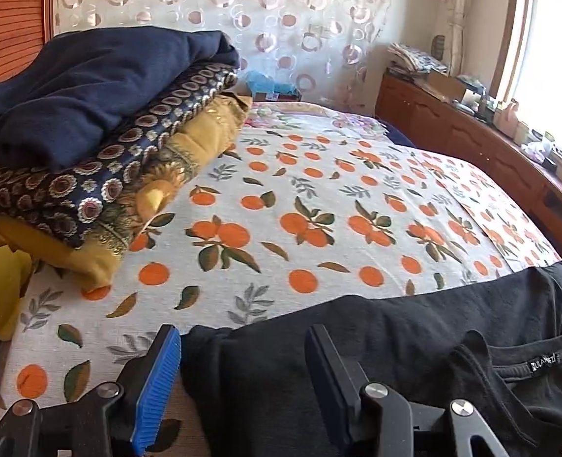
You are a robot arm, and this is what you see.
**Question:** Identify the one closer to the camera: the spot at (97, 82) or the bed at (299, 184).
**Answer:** the spot at (97, 82)

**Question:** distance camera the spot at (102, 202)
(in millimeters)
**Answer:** ~156 millimeters

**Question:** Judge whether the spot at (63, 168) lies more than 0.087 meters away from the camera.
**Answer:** yes

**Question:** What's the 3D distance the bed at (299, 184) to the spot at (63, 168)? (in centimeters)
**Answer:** ~22.1 centimeters

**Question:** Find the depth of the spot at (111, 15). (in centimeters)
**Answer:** ~135.5 centimeters

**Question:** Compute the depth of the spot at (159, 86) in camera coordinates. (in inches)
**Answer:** ~8.5 inches

